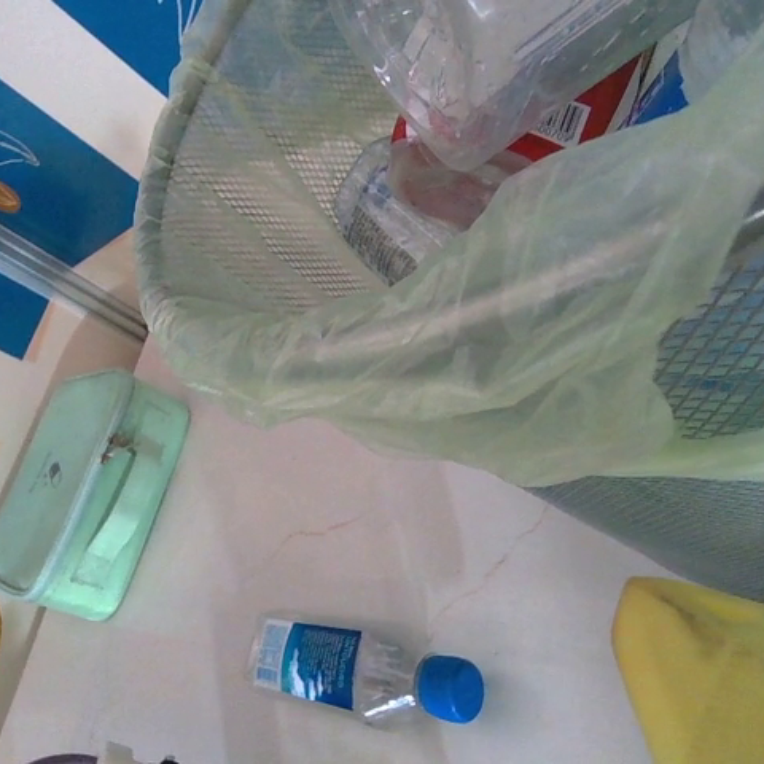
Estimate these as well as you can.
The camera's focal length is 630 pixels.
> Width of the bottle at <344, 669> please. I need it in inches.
Something like 1.6 inches.
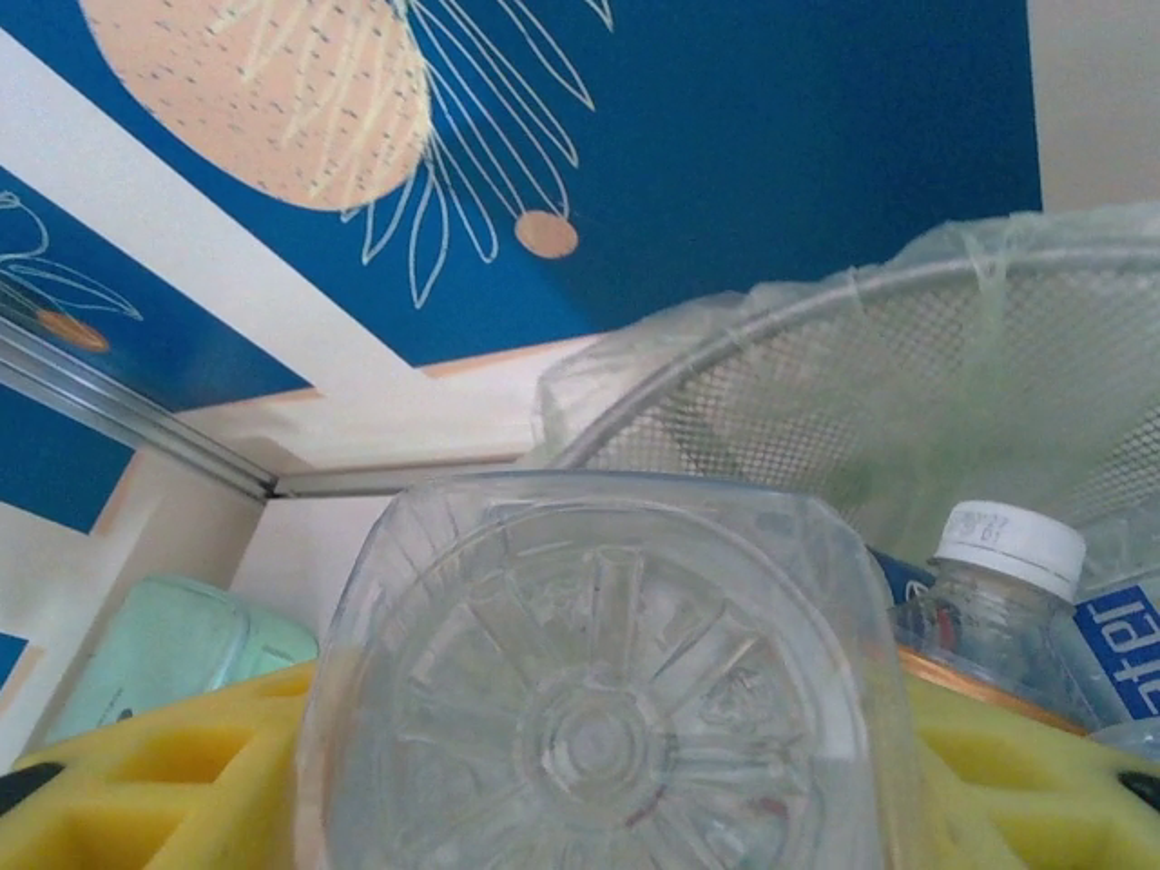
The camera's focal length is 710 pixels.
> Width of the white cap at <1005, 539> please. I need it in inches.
Something like 0.6 inches.
